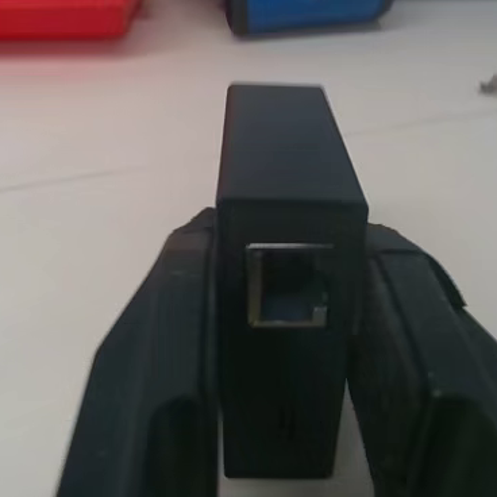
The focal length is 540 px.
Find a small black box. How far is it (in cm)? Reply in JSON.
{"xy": [292, 207], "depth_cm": 7.0}
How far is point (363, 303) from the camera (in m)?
0.076
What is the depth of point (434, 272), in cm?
7.7
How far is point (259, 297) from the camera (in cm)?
7.3
